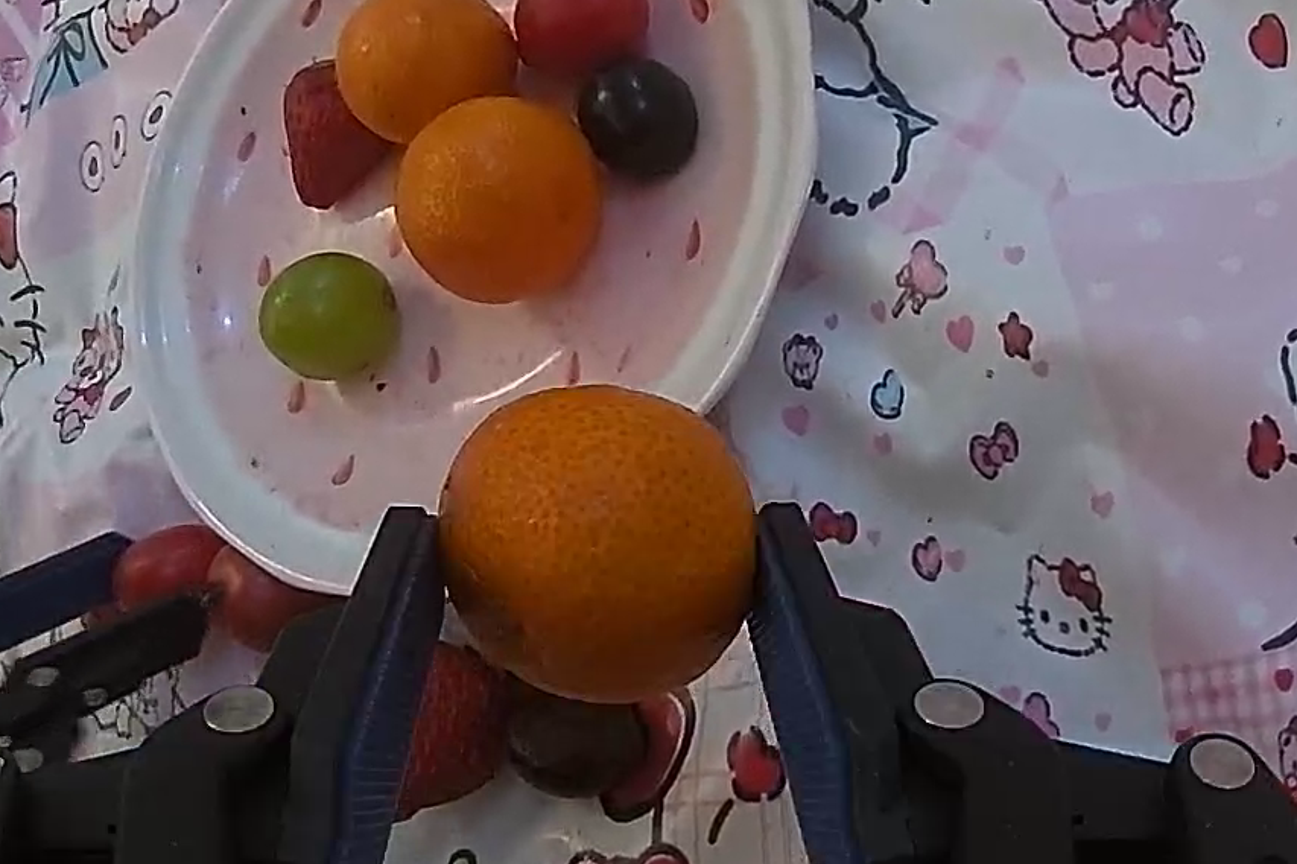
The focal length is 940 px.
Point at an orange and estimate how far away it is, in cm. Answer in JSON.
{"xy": [593, 520], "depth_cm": 10.2}
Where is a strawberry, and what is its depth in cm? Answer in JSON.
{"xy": [330, 151], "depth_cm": 23.6}
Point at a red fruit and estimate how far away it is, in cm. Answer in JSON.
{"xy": [575, 12], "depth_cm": 20.0}
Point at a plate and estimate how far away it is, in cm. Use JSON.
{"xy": [297, 466], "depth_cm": 22.2}
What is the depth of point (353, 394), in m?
0.23
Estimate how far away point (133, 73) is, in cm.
29.4
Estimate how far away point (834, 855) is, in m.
0.07
